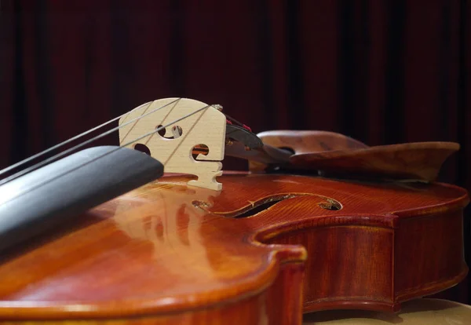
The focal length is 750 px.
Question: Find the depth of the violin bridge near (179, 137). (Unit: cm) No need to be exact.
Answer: About 26 centimetres.

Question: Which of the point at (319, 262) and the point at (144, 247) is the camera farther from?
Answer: My answer is the point at (319, 262).

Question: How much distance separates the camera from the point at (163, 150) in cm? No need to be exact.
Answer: Close to 26 centimetres.

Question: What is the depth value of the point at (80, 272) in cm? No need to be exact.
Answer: Close to 18 centimetres.

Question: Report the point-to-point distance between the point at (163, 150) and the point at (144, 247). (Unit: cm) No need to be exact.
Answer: That's roughly 7 centimetres.

